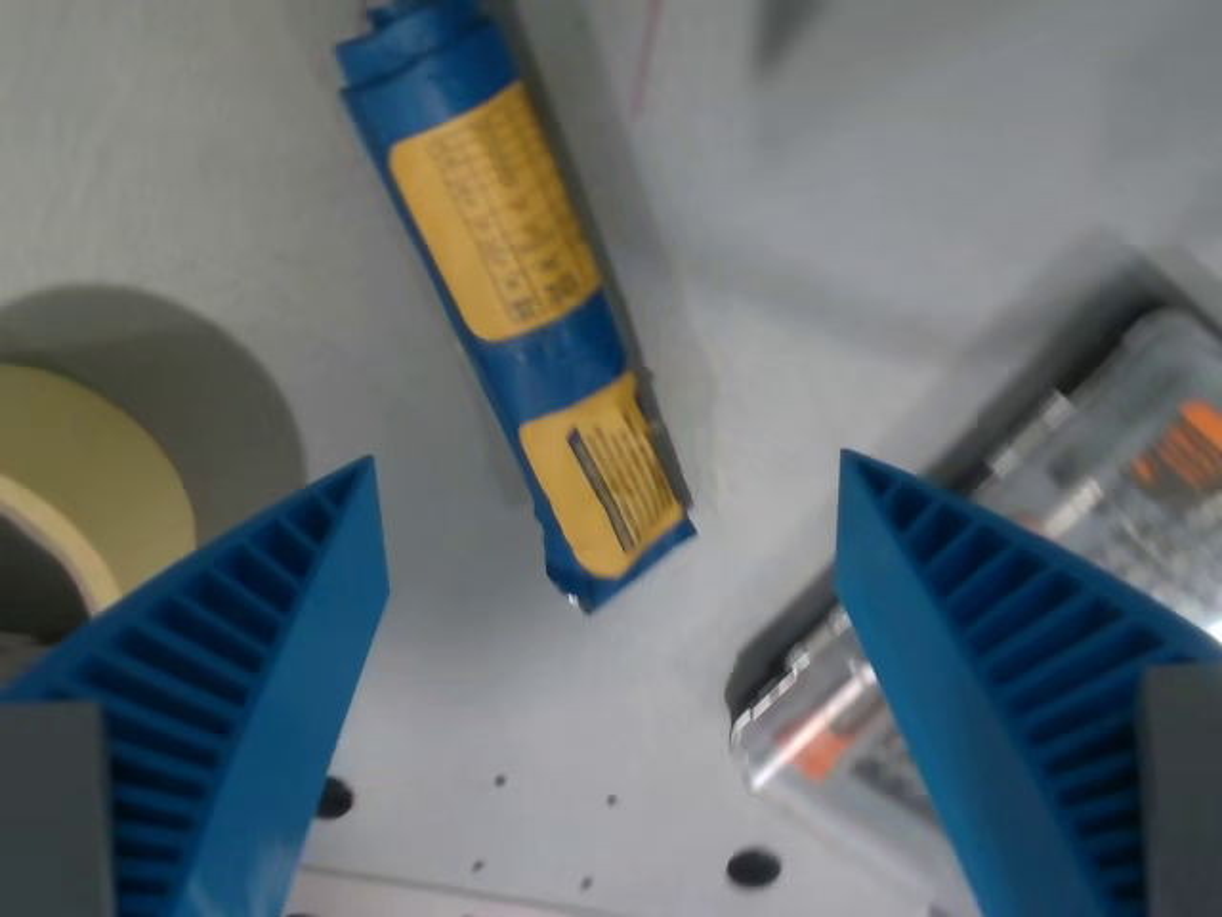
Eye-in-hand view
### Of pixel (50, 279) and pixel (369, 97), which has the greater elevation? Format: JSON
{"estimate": "pixel (369, 97)"}

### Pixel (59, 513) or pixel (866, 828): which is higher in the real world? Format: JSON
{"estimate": "pixel (59, 513)"}

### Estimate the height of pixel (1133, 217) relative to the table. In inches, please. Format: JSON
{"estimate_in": 0.0}

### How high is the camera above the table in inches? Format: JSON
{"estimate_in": 11.1}

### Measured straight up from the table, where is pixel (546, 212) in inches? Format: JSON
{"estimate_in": 1.1}

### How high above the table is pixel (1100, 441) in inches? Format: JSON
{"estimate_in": 0.7}

